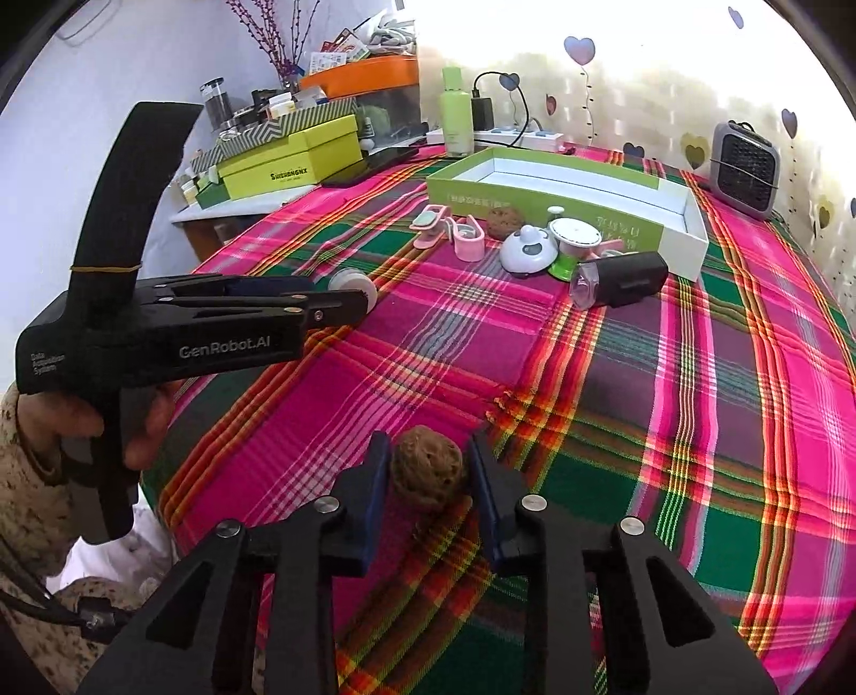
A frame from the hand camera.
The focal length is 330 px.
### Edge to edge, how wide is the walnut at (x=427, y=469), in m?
About 0.026 meters

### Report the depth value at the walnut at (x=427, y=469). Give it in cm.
About 9.7 centimeters

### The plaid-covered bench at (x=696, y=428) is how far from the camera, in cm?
About 11.1 centimeters

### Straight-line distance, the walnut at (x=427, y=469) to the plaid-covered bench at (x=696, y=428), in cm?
About 12.5 centimeters

